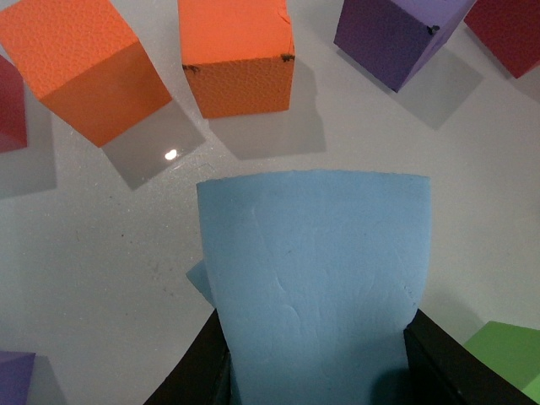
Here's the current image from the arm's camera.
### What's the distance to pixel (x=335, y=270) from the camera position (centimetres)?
7.5

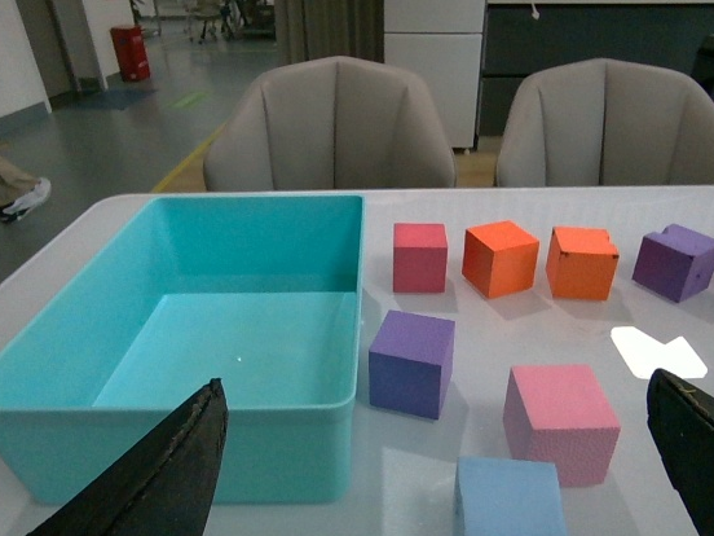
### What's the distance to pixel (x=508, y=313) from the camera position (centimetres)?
55.2

